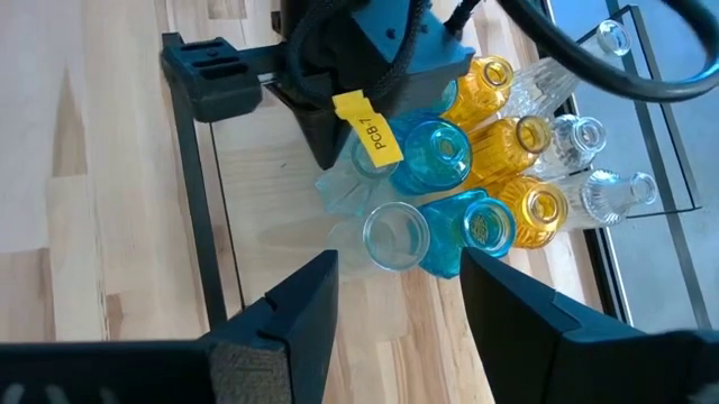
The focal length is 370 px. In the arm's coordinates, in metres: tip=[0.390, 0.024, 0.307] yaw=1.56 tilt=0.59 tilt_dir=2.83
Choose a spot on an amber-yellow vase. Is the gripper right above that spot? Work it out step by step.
Amber-yellow vase: pixel (535, 200)
Going straight down, the gripper lands at: (320, 272)
Offset right in the image ≈ 0.180 m
Offset up in the image ≈ 0.064 m
Image right, in the arm's axes = (cos(yaw), sin(yaw)) = (cos(1.56), sin(1.56)) = (0.011, 1.000)
Image up, in the arm's axes = (-sin(yaw), cos(yaw)) = (-1.000, 0.011)
Move = offset right × image right + offset up × image up = 0.180 × (0.011, 1.000) + 0.064 × (-1.000, 0.011) = (-0.062, 0.181) m
Target = tip + move = (0.390, 0.024) + (-0.062, 0.181) = (0.328, 0.205) m
Length of the move = √((-0.062)² + 0.181²) = 0.191 m
Lined up (within 0.02 m)? 0.191 ≥ 0.02, so no
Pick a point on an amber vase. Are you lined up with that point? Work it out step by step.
Amber vase: pixel (510, 144)
Going straight down, the gripper lands at: (320, 272)
Offset right in the image ≈ 0.156 m
Offset up in the image ≈ 0.114 m
Image right, in the arm's axes = (cos(yaw), sin(yaw)) = (cos(1.56), sin(1.56)) = (0.011, 1.000)
Image up, in the arm's axes = (-sin(yaw), cos(yaw)) = (-1.000, 0.011)
Move = offset right × image right + offset up × image up = 0.156 × (0.011, 1.000) + 0.114 × (-1.000, 0.011) = (-0.112, 0.157) m
Target = tip + move = (0.390, 0.024) + (-0.112, 0.157) = (0.278, 0.181) m
Length of the move = √((-0.112)² + 0.157²) = 0.193 m
Lined up (within 0.02 m)? 0.193 ≥ 0.02, so no
